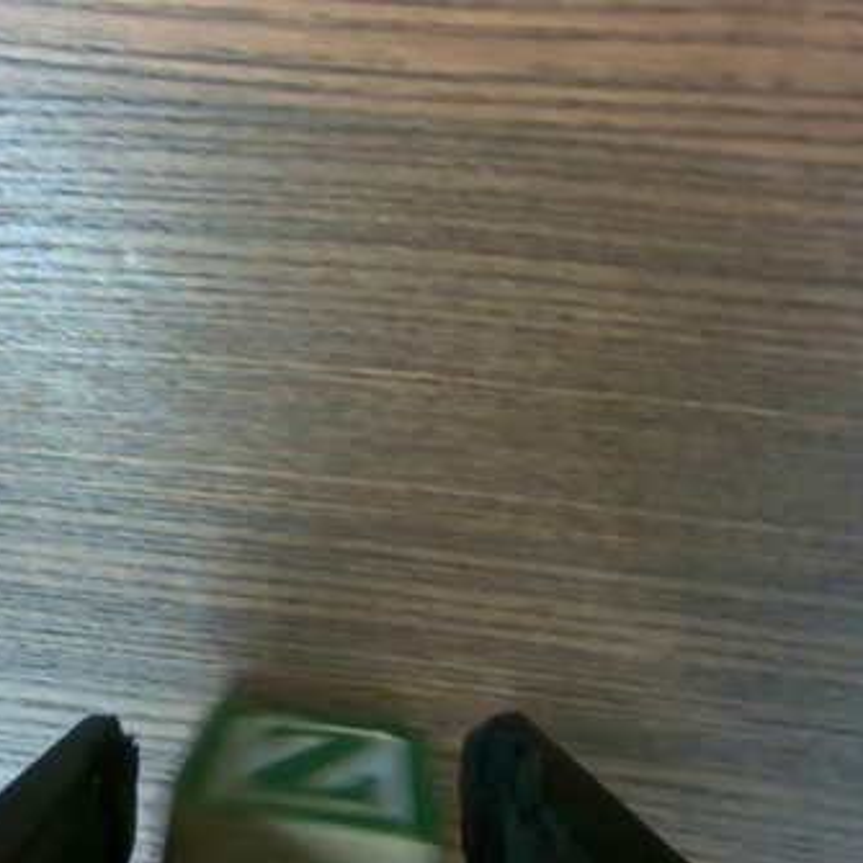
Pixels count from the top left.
Straight-line range from the fingertips to the oval-marked cube: 0.8 centimeters.
